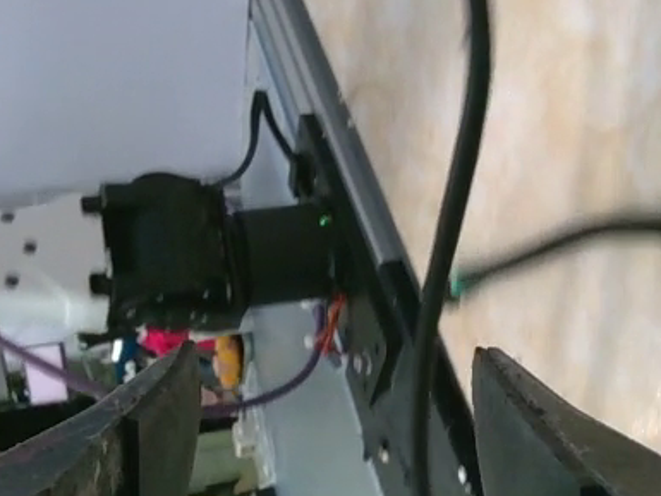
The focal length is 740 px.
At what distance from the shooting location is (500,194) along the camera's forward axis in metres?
0.277

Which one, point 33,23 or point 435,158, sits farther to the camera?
point 33,23

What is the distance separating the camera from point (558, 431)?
0.098 metres

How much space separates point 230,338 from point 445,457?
0.570 meters

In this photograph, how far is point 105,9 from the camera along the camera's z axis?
0.651 metres

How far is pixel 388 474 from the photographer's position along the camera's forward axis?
16.82 inches

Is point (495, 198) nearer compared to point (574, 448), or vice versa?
point (574, 448)

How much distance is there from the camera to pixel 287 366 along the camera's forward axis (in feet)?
2.276

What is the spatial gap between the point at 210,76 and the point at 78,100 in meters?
0.126

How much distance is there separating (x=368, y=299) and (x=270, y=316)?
1.140 ft

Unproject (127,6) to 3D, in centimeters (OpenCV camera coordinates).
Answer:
(-17.6, -21.1, 65.5)

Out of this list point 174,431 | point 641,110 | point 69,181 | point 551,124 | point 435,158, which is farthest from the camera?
point 69,181

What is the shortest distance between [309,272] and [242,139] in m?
0.367

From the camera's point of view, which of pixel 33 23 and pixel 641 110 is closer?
pixel 641 110

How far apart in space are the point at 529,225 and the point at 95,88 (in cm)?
55.0

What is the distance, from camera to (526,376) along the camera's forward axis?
0.122 meters

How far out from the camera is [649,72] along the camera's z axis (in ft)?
0.622

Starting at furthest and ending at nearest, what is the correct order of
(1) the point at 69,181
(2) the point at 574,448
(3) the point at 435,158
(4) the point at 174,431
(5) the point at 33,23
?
1. (1) the point at 69,181
2. (5) the point at 33,23
3. (3) the point at 435,158
4. (4) the point at 174,431
5. (2) the point at 574,448

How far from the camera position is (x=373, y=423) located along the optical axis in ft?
1.462

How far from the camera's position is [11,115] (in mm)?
702

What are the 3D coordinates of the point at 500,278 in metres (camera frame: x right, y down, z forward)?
(0.066, 0.012, 0.285)

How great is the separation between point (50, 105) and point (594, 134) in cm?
60.4

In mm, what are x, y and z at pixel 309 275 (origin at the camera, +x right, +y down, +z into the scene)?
(-12, 17, 454)
